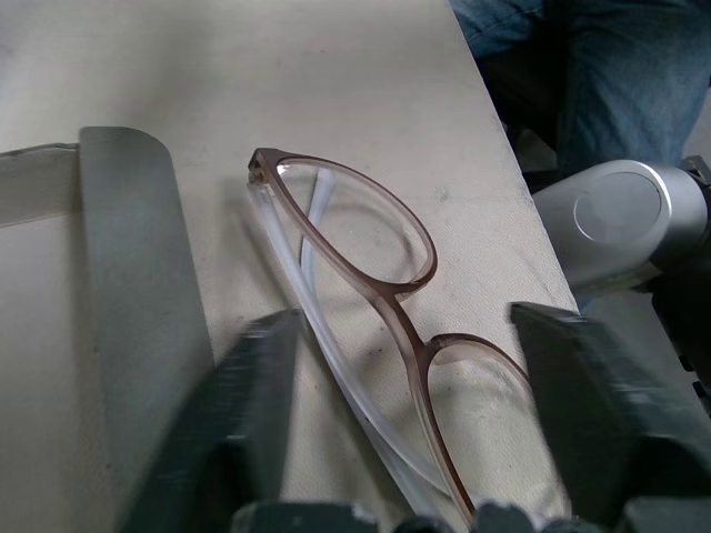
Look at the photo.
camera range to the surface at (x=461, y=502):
105 millimetres
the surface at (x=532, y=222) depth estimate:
147 millimetres
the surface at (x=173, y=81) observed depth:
156 millimetres
